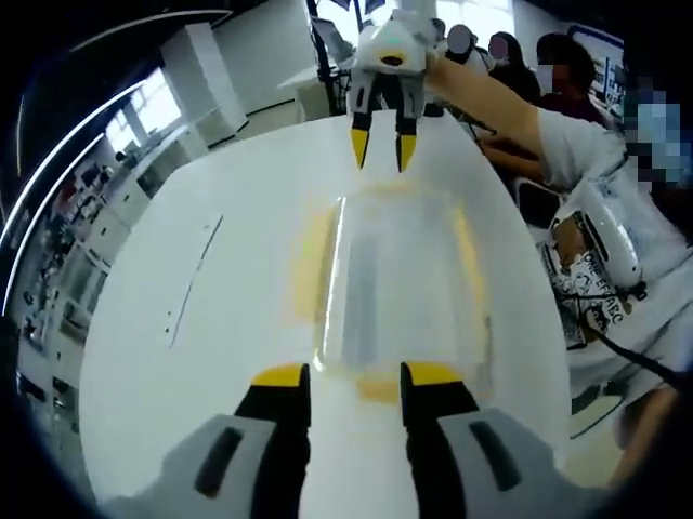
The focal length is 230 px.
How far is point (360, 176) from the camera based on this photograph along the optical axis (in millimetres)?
418

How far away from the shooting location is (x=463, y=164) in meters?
0.394

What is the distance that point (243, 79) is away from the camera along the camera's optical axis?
10.929 ft

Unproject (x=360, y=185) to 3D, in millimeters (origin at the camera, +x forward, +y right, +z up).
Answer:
(402, 14, 134)

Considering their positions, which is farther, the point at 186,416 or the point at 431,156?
the point at 431,156

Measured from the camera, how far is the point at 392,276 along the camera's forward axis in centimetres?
28.4

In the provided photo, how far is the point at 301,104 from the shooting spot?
194.4 cm

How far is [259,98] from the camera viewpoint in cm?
378.7

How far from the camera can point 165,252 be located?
42.8 cm

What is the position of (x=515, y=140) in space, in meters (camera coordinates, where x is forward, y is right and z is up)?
(0.276, 0.279, 0.204)

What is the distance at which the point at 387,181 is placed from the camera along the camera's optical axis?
0.396 meters

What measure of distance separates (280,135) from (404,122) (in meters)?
0.566

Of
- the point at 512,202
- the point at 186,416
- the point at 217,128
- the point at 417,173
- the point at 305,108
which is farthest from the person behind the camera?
the point at 217,128

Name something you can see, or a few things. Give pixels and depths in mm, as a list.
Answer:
- yellow end latch (379,387): 210 mm
- storage box (394,277): 282 mm
- long yellow side latch (315,266): 315 mm

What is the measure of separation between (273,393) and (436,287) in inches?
9.10

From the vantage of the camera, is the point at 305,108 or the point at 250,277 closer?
the point at 250,277

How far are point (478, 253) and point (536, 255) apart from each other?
0.100 meters

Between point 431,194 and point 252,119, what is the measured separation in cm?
488.8
